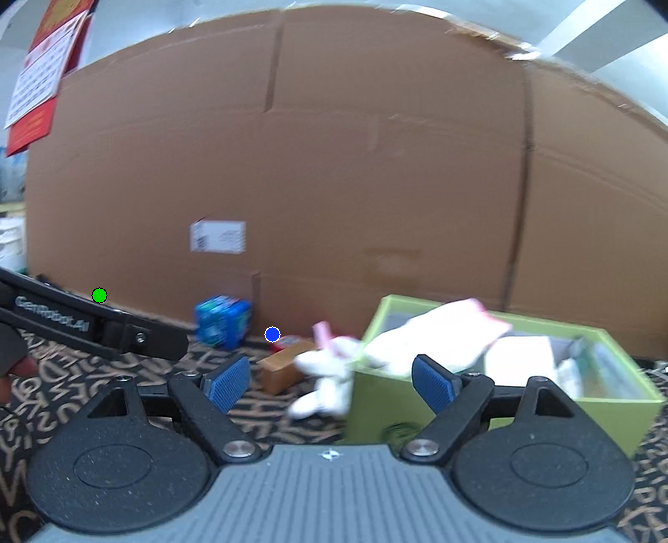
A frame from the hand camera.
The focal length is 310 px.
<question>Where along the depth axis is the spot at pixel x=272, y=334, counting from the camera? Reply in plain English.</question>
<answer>41.9 centimetres from the camera.</answer>
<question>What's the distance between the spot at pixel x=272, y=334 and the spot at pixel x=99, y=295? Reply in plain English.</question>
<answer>About 37.0 centimetres apart.</answer>
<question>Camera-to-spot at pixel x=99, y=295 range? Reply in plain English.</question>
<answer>Looks like 45.5 centimetres.</answer>
